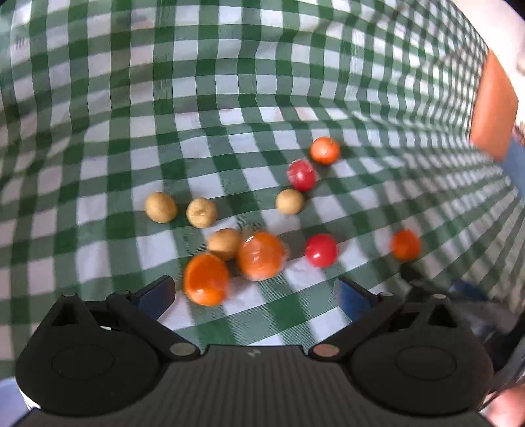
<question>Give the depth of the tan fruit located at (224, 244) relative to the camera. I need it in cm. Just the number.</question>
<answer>18.7</answer>
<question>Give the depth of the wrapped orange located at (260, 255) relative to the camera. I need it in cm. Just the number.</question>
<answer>17.6</answer>
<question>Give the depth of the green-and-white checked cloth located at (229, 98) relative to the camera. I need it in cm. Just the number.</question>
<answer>31.0</answer>
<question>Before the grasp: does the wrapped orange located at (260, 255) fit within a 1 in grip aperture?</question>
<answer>nope</answer>
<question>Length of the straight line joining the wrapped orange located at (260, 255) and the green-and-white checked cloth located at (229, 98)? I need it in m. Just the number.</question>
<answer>0.239</answer>
